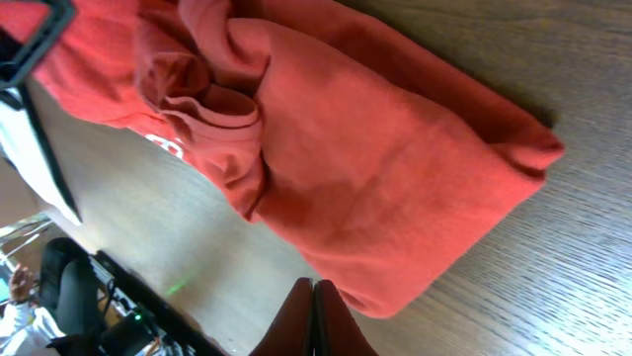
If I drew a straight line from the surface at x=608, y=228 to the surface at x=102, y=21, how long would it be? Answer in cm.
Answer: 32.0cm
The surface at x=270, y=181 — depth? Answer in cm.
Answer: 19.6cm
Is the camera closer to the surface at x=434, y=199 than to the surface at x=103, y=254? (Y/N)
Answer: Y
